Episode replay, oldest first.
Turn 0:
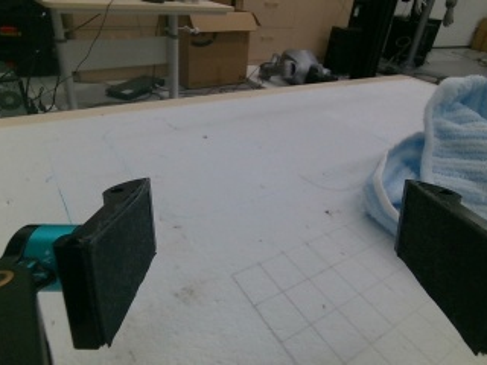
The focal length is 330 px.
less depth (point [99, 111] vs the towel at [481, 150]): the towel at [481, 150]
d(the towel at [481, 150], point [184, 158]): 24.7 cm
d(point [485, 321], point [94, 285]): 8.0 cm
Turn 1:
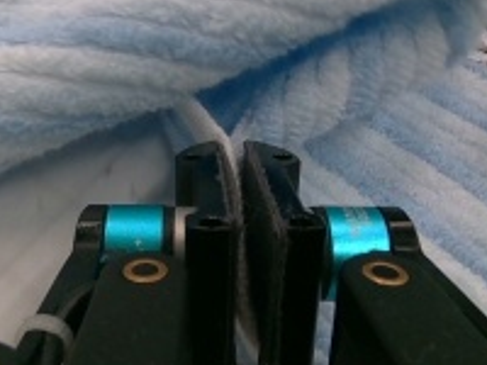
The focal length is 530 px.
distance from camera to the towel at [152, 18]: 9.8 cm
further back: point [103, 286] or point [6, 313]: point [6, 313]
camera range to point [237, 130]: 11.9 cm
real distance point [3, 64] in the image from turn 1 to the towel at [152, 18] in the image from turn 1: 2.9 cm
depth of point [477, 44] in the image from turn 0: 399.7 cm
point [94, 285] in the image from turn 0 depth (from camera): 6.6 cm
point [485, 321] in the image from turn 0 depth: 6.8 cm
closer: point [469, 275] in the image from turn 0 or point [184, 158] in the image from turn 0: point [469, 275] in the image from turn 0
